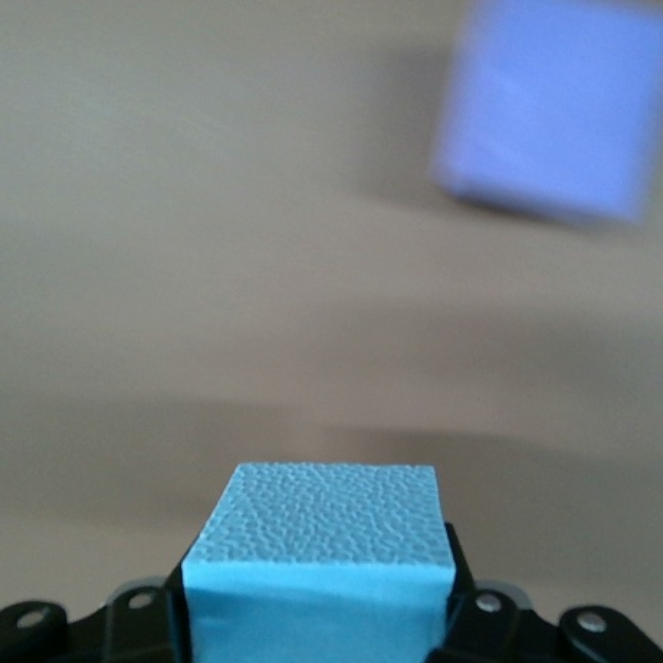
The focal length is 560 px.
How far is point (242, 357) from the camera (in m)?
0.242
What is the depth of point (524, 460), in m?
0.250
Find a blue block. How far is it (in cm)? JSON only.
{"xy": [319, 571], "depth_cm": 11.6}
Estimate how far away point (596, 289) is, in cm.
23.6
